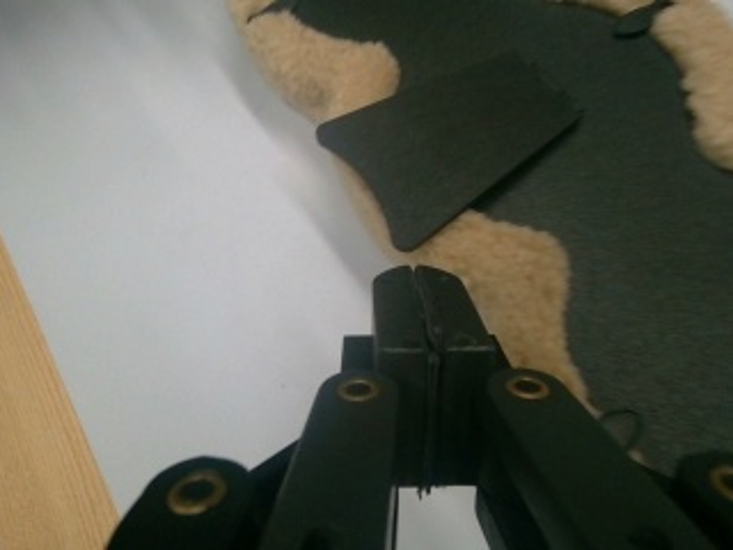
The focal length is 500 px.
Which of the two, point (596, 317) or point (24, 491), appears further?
point (24, 491)

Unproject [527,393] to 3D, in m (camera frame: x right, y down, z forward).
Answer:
(0.023, 0.017, 0.072)

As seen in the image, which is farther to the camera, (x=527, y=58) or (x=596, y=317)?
(x=527, y=58)

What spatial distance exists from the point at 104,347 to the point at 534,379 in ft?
0.496

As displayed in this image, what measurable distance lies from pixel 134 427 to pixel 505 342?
0.120 m

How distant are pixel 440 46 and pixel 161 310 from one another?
0.131m

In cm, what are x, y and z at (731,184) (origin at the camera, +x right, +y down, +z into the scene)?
(9.9, -2.5, 13.3)

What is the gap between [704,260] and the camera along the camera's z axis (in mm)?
127

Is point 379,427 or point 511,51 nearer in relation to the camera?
point 379,427

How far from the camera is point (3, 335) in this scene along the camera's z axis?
0.647 feet

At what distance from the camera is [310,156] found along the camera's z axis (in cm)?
18.9

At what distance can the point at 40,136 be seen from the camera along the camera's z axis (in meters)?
0.210

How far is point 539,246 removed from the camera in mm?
133

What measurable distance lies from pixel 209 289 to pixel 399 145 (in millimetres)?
82

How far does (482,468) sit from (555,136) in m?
0.105

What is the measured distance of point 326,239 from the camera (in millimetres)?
175

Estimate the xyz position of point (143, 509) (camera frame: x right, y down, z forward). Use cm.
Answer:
(-2.4, 2.6, 5.4)

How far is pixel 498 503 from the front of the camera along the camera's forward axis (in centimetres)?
7.2

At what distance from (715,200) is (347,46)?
4.77 inches

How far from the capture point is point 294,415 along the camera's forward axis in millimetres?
154

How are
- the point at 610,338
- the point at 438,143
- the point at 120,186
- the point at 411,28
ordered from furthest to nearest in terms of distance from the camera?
the point at 120,186
the point at 411,28
the point at 438,143
the point at 610,338

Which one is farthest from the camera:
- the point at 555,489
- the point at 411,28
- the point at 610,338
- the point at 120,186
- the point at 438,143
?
the point at 120,186

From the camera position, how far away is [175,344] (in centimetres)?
16.8
